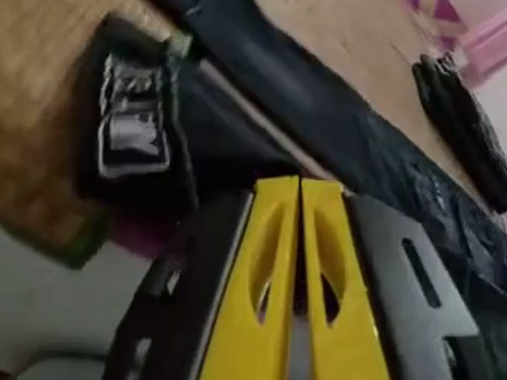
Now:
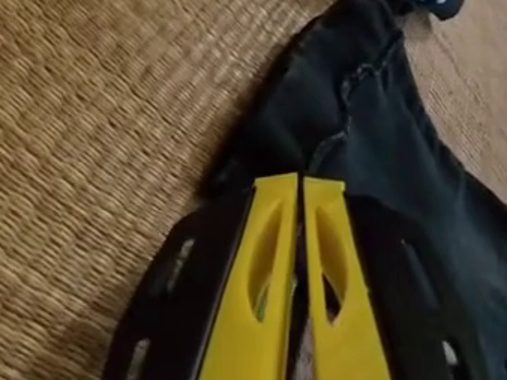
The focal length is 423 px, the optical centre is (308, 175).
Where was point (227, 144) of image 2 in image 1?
out of view
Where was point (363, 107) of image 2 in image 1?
out of view
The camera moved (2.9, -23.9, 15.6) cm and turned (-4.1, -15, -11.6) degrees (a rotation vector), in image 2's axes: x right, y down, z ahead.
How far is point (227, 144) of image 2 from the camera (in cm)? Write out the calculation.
Match in image 1: out of view, so can't triangulate
Estimated depth ≈ 24.7 cm
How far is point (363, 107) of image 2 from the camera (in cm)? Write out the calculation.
Match in image 1: out of view, so can't triangulate
Estimated depth ≈ 34.1 cm
